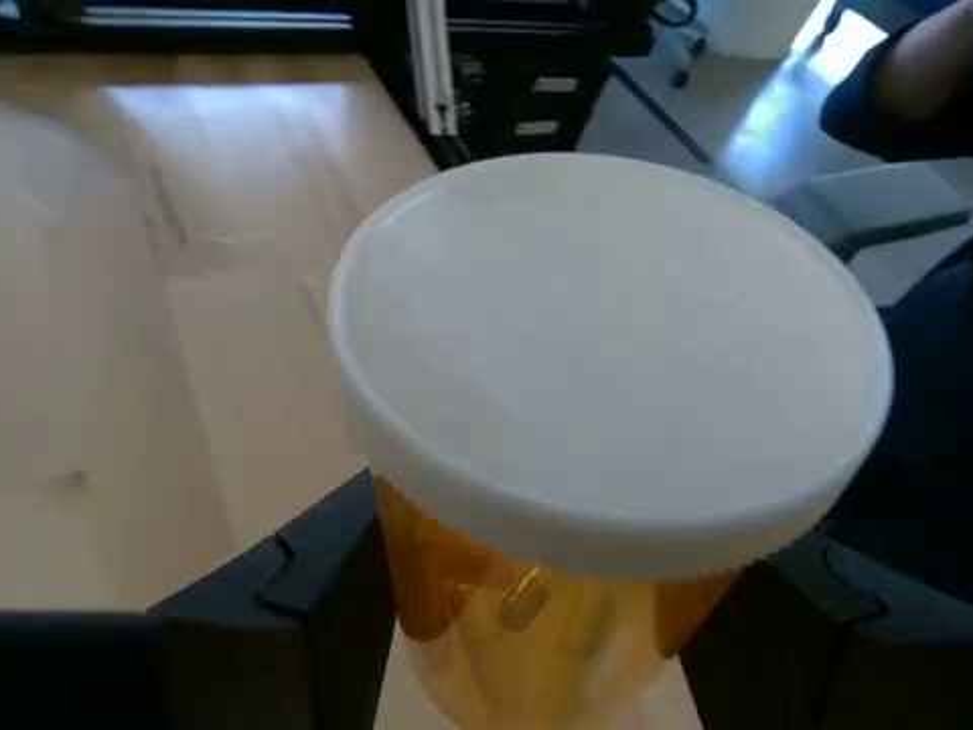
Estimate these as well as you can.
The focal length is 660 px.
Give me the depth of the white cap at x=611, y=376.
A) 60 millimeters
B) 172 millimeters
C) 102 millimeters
A) 60 millimeters
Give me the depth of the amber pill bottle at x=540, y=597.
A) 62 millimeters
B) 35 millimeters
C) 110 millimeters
A) 62 millimeters
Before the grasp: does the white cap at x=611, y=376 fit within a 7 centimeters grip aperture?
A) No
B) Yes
B) Yes
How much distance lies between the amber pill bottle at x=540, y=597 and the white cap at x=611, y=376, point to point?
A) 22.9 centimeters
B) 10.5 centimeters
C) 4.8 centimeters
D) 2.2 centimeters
D) 2.2 centimeters
